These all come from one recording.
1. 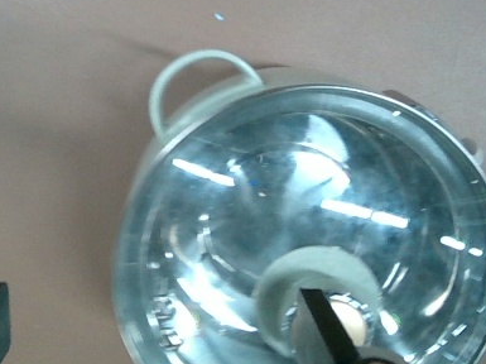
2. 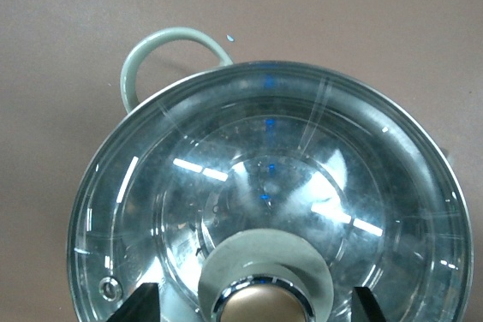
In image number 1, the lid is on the right.
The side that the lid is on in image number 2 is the left.
